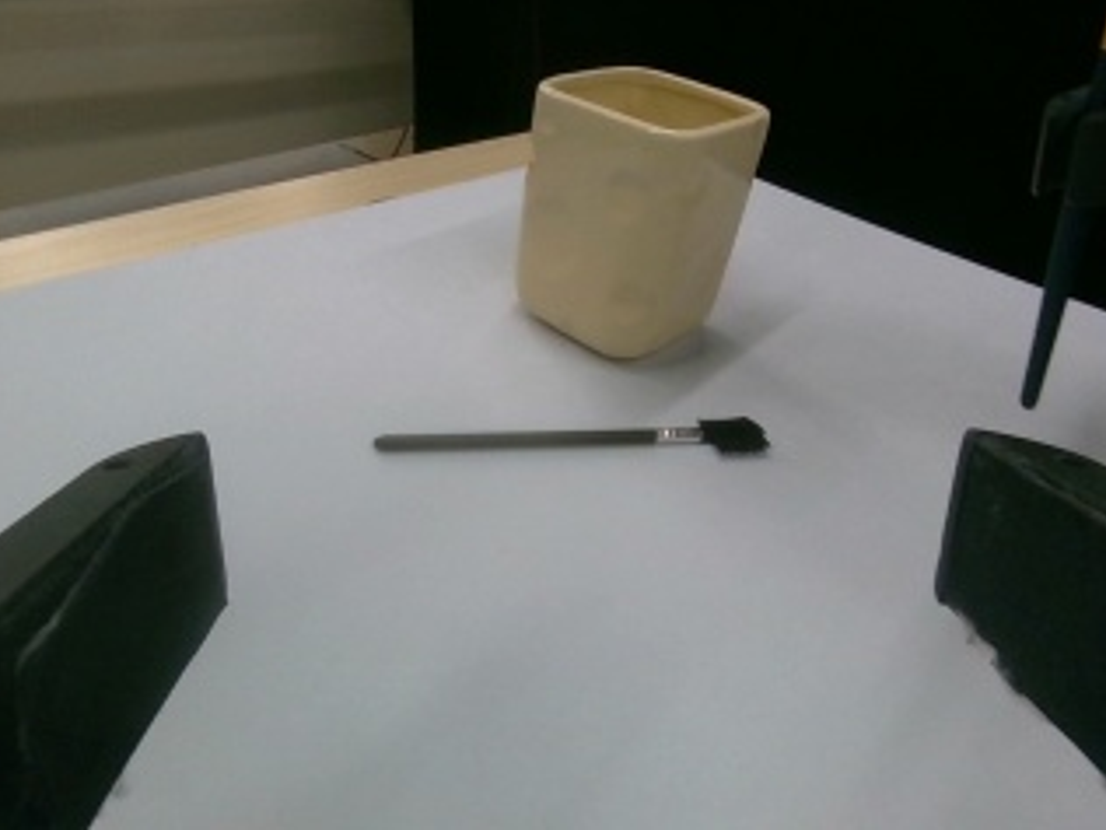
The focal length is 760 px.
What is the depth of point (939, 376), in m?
0.376
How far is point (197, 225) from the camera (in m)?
0.468
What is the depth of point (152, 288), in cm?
36.5
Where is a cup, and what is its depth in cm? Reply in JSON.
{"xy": [649, 138], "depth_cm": 28.7}
